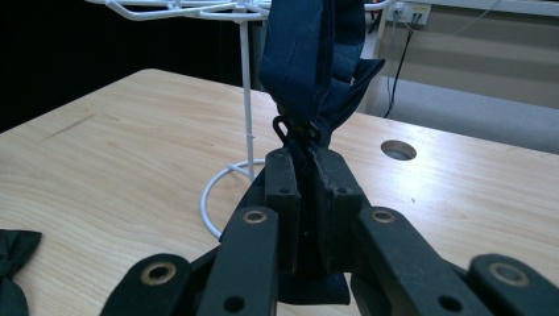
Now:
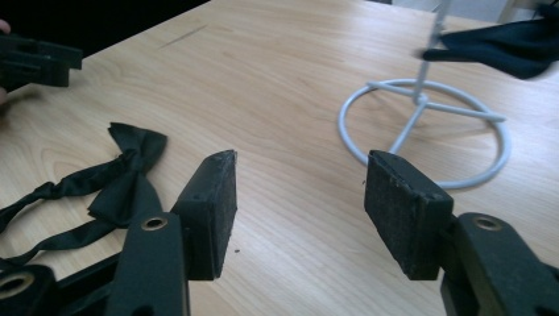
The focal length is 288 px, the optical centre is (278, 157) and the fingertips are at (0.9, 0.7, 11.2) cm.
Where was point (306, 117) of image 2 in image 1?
[175, 200]
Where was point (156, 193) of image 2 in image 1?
[23, 293]
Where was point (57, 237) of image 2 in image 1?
out of view
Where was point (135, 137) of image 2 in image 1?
[3, 241]
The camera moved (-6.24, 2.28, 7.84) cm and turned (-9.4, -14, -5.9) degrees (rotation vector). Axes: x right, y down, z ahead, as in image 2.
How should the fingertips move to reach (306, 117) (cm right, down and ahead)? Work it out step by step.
Match in image 1: (175, 200)
Lens distortion: small
With the camera's turn undone = (175, 200) rotated by (9.4, 14, 5.9) degrees = (249, 145)
Shift in x = 249 − 306 = -57 px
Pixels from centre = 249 − 278 = -29 px
Depth = (focal length × move right − pixels from centre × move ahead) / shift = (288 × (-6.24) − (-29) × 7.84) / (-57) = (-1797.12 − (-227.36)) / (-57) = -1569.76 / (-57) = 27.5 cm
Right of the camera = (x − centre x) × depth / focal length = (306 − 278) × 27.5 / 288 = 2.7 cm
Down from the camera = (y − centre y) × depth / focal length = (117 − 157) × 27.5 / 288 = -3.8 cm
From the fingertips = (right, down, depth) − fingertips = (2.7, -3.8, 27.5) − (0.9, 0.7, 11.2) = (1.8, -4.5, 16.3) cm
Would closing now pinch that exact spot? no
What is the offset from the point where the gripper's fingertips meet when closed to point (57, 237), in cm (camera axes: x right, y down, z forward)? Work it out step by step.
Match in image 1: out of view, so can't triangulate
Depth by eye ≈ 19.4 cm
Right of the camera ≈ -15.1 cm
Down from the camera ≈ 5.5 cm
From the fingertips = (right, down, depth) − fingertips = (-15.1, 5.5, 19.4) − (0.9, 0.7, 11.2) = (-16.0, 4.8, 8.2) cm
Would closing now pinch that exact spot? no
